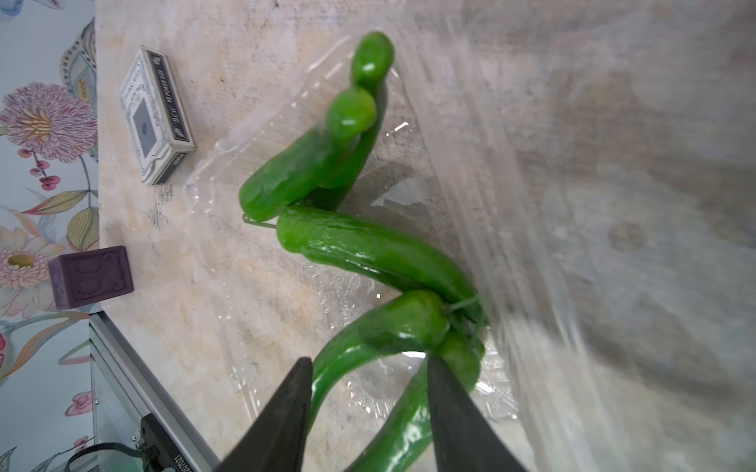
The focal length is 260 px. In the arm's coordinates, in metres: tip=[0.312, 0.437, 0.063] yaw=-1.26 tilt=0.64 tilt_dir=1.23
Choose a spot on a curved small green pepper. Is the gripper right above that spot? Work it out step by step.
Curved small green pepper: pixel (369, 336)
Where the gripper would land: (382, 363)
Offset right in the picture ≈ -0.005 m
Offset up in the picture ≈ 0.009 m
Picture right, in the arm's axes = (cos(yaw), sin(yaw)) = (cos(-1.26), sin(-1.26)) = (0.306, -0.952)
Picture up, in the arm's axes = (-sin(yaw), cos(yaw)) = (0.952, 0.306)
Move = offset right × picture right + offset up × picture up = -0.005 × (0.306, -0.952) + 0.009 × (0.952, 0.306) = (0.007, 0.008) m
Target = tip + move = (0.312, 0.437) + (0.007, 0.008) = (0.319, 0.445) m
Distance to move = √(0.007² + 0.008²) = 0.011 m
Lined up (within 0.02 m)? 0.011 < 0.02, so yes
